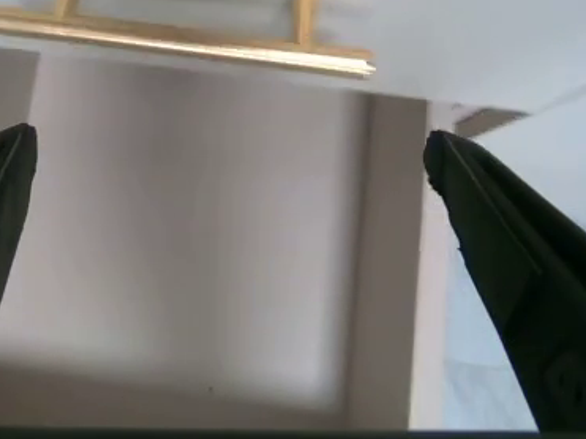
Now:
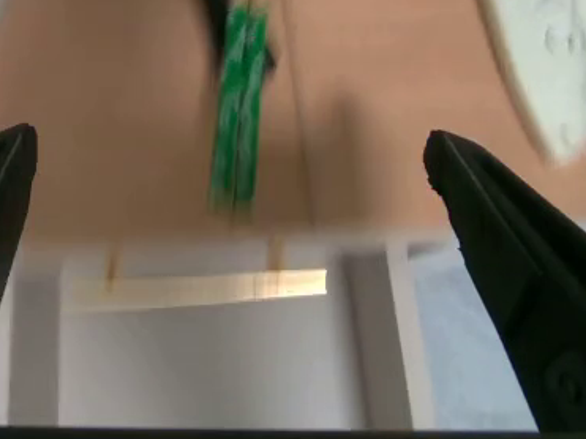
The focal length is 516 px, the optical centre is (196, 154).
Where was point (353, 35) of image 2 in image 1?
out of view
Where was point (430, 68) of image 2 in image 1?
out of view
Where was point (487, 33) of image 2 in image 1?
out of view
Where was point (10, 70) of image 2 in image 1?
out of view
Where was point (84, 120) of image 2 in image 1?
out of view
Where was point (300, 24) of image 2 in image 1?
out of view
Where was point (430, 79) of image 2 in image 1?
out of view
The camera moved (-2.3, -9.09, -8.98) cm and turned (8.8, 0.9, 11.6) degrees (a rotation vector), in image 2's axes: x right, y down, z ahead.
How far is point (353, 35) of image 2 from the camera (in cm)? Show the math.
Match in image 1: out of view, so can't triangulate
Estimated depth ≈ 19.2 cm
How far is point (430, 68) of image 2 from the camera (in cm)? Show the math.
Match in image 1: out of view, so can't triangulate
Estimated depth ≈ 18.5 cm
